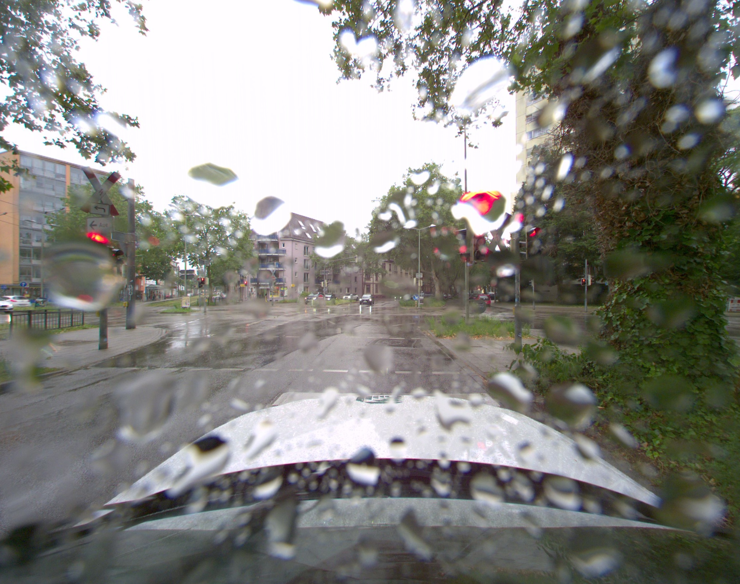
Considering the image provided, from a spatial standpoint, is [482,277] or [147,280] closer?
[482,277]

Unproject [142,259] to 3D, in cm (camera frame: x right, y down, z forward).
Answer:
(-698, -91, 830)

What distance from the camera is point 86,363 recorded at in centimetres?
627

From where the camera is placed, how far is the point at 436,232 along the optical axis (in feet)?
121

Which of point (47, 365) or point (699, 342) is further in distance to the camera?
point (699, 342)

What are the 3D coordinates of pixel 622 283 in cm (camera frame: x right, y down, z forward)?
(3365, -96, 3768)

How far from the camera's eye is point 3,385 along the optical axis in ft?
14.6

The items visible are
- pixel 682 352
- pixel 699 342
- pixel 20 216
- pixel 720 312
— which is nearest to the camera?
pixel 682 352

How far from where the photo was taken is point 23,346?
8504 millimetres

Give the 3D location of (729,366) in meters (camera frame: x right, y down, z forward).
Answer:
(7.52, 1.60, 5.89)

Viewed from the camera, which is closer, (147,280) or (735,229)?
(147,280)

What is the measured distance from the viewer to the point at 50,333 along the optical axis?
1120 centimetres

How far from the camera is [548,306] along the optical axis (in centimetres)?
661

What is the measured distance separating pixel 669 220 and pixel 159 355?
34741 millimetres

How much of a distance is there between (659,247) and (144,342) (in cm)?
3490

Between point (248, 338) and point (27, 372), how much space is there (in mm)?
4524

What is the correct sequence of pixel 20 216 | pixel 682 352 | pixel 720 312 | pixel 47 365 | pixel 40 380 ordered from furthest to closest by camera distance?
1. pixel 20 216
2. pixel 720 312
3. pixel 682 352
4. pixel 47 365
5. pixel 40 380

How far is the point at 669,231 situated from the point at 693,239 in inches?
91.8

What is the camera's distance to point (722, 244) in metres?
21.3

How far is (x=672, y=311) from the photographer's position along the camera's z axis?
71.8ft

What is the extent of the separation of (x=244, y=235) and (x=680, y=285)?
5440 cm

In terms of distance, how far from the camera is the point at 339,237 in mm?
57070

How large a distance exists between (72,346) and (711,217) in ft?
139
